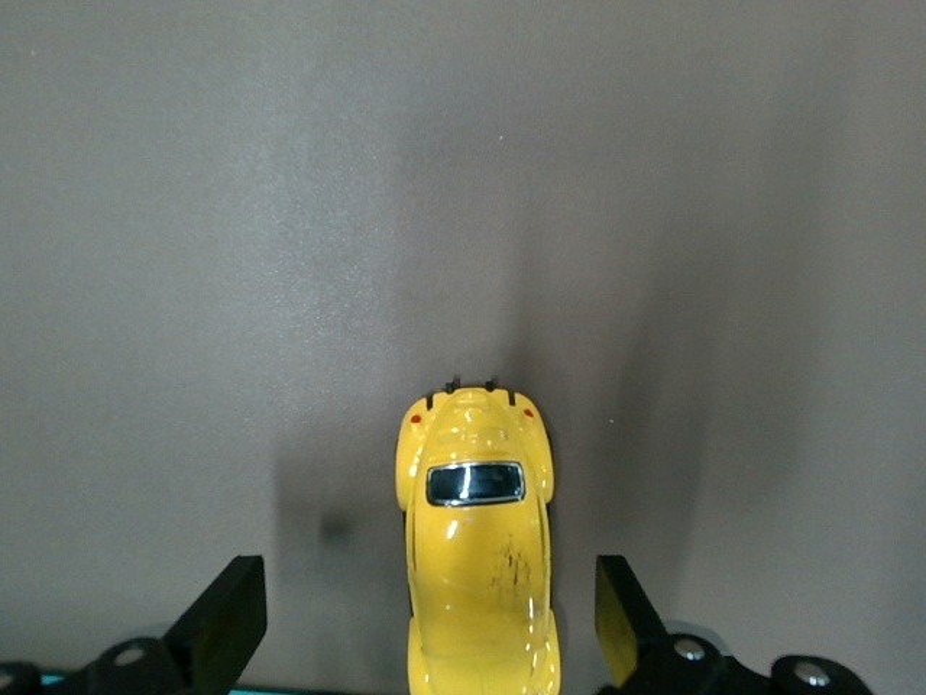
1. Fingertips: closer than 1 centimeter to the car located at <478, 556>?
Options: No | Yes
No
